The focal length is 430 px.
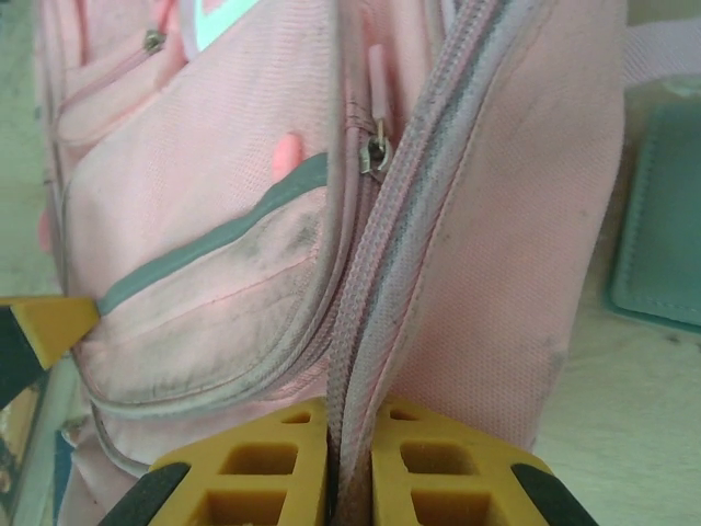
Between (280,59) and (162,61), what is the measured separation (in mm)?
106

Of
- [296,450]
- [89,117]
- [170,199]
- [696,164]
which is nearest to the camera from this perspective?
[296,450]

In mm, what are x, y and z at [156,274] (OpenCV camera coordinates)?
(-91, 7, 204)

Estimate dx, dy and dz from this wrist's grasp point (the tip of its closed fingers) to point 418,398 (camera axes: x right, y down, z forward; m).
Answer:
(0.015, -0.003, 0.003)

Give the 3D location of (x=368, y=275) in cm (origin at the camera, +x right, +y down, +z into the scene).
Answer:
(0.4, 0.3, 7.7)

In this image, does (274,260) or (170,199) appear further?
(170,199)

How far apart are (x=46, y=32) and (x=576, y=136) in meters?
0.369

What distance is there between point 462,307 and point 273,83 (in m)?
0.119

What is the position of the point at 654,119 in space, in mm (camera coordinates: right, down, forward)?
(116, -53, 161)

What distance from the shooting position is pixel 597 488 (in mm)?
158

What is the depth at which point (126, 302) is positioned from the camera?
218mm

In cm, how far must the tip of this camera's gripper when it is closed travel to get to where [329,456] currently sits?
2.1

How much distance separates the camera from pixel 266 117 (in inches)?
6.63

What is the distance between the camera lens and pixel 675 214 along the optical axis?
15.4cm

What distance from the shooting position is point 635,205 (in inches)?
6.35

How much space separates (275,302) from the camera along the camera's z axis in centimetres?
14.9

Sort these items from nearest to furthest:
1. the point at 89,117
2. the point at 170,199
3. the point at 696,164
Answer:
the point at 696,164
the point at 170,199
the point at 89,117

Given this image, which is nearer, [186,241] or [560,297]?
[560,297]

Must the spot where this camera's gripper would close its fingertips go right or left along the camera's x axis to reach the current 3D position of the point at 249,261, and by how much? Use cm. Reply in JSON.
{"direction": "left", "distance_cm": 3.8}

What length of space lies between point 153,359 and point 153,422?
0.030 m

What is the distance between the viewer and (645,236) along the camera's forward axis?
0.157m

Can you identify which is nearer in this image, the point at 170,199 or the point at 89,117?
the point at 170,199

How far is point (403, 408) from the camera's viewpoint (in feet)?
0.274

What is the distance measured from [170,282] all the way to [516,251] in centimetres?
15.3

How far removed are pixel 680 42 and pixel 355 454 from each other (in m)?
0.189

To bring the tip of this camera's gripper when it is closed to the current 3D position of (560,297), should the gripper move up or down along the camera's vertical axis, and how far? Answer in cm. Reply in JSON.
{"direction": "up", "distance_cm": 2.5}

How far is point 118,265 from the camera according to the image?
231mm
